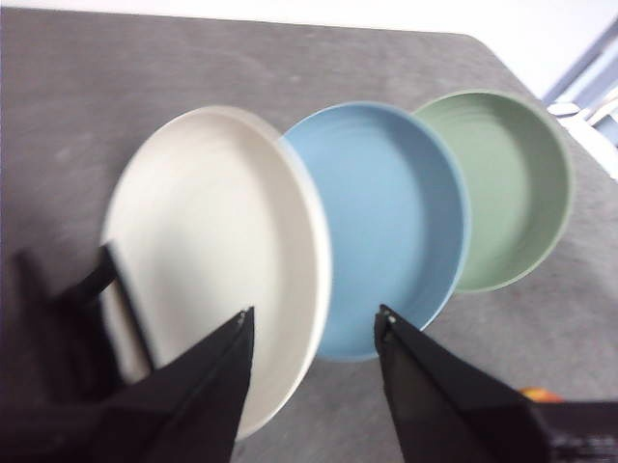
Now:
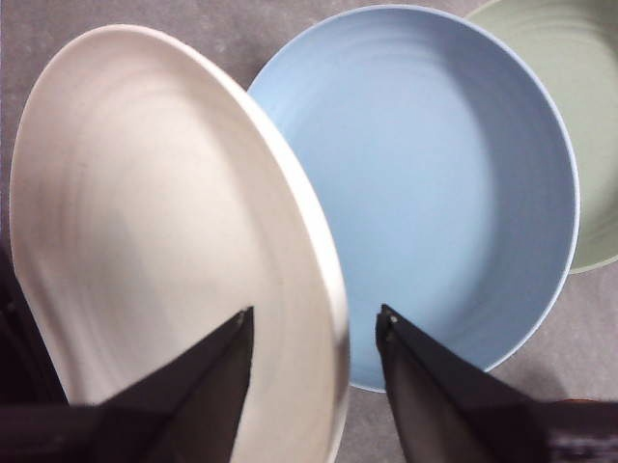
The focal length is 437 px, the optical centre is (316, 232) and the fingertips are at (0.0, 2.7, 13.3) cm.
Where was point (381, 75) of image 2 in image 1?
[353, 147]
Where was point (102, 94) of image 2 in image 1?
[187, 153]
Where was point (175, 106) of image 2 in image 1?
[230, 158]
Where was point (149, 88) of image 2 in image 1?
[215, 146]
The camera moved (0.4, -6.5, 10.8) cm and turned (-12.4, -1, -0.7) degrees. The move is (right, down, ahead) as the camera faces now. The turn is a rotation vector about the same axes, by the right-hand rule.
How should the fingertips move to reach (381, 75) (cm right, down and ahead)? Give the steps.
Match in image 1: (353, 147)
Lens distortion: small
With the camera's turn undone = (353, 147) rotated by (12.4, 1, 0.7) degrees = (365, 43)
Parallax in y = 43 − 75 = -32 px
Pixels from centre = 43 − 232 = -189 px
Depth = (focal length × move down − pixels from centre × move ahead) ÷ parallax = (437 × (-6.5) − (-189) × 10.8) ÷ (-32) = (-2840.5 − (-2041.2)) ÷ (-32) = -799.3 ÷ (-32) = 25.0 cm
Right of the camera = (x − centre x) × depth ÷ focal length = (381 − 316) × 25.0 ÷ 437 = 3.7 cm
Down from the camera = (y − centre y) × depth ÷ focal length = (75 − 232) × 25.0 ÷ 437 = -9.0 cm
Offset = (right, down, depth) − fingertips = (3.7, -9.0, 25.0) − (0.0, 2.7, 13.3) = (3.7, -11.7, 11.7) cm
If I closed now, would that point be between the fingertips? no
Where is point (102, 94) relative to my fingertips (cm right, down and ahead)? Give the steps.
Match in image 1: (187, 153)
Lens distortion: small
With the camera's turn undone = (187, 153) rotated by (12.4, 1, 0.7) degrees = (189, 49)
Parallax in x = 189 − 102 = 87 px
Pixels from centre = 189 − 316 = -127 px
Depth = (focal length × move right − pixels from centre × move ahead) ÷ parallax = (437 × 0.4 − (-127) × 10.8) ÷ 87 = (174.8 − (-1371.6)) ÷ 87 = 1546.4 ÷ 87 = 17.8 cm
Right of the camera = (x − centre x) × depth ÷ focal length = (102 − 316) × 17.8 ÷ 437 = -8.7 cm
Down from the camera = (y − centre y) × depth ÷ focal length = (94 − 232) × 17.8 ÷ 437 = -5.6 cm
Offset = (right, down, depth) − fingertips = (-8.7, -5.6, 17.8) − (0.0, 2.7, 13.3) = (-8.7, -8.3, 4.5) cm
If I closed now, would that point be between the fingertips? no
